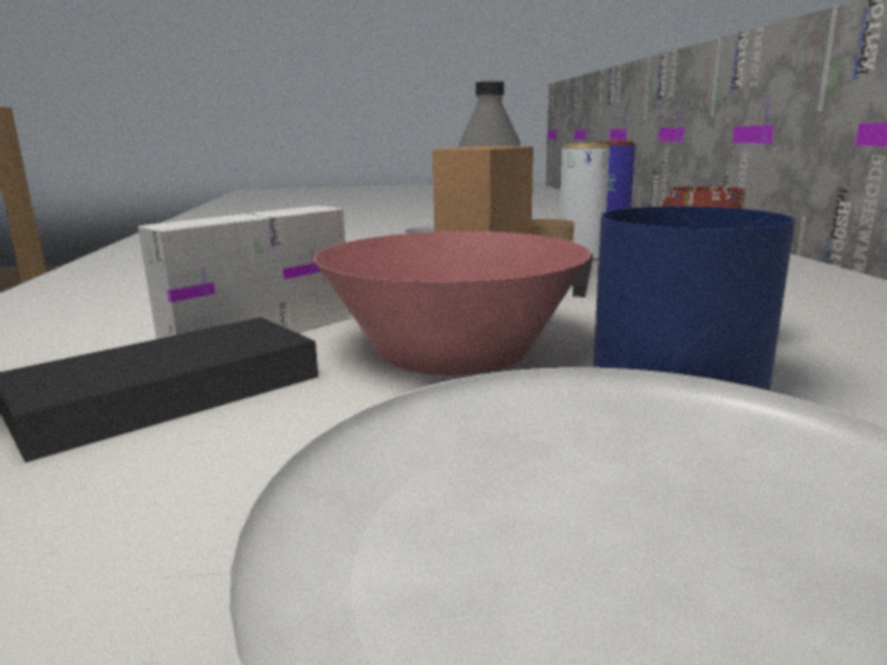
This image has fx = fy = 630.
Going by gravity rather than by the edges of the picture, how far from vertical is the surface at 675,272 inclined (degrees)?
0

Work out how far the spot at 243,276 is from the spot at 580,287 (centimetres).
30.2

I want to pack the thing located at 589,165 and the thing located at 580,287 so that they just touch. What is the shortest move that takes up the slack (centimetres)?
0.6

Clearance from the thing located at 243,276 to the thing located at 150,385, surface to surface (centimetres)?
0.9

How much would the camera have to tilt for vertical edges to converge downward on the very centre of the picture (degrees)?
73

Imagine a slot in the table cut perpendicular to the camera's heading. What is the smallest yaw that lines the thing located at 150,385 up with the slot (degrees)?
41

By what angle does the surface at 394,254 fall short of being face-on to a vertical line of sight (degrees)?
60

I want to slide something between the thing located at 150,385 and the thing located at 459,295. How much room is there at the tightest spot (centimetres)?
3.0

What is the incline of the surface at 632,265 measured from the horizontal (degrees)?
90

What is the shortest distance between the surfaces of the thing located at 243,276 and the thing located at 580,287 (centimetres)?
20.8

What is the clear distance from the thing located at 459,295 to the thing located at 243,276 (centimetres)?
2.5

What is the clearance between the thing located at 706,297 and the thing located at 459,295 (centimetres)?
0.9

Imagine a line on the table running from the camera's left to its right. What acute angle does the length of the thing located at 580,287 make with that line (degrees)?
75

